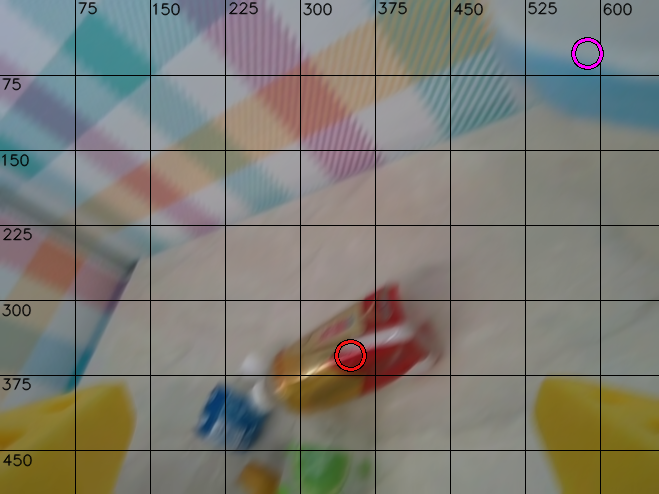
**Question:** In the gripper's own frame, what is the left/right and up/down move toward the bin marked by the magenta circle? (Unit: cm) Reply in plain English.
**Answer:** Approximately 9.1 cm to the right and 7.2 cm up.

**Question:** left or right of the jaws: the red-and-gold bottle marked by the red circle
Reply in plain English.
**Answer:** For the red-and-gold bottle marked by the red circle, it's right.

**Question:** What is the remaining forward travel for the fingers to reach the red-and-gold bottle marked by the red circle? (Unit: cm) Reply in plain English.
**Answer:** About 18.8 cm.

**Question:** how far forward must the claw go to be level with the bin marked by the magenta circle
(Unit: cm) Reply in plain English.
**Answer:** About 9.1 cm along the axis.

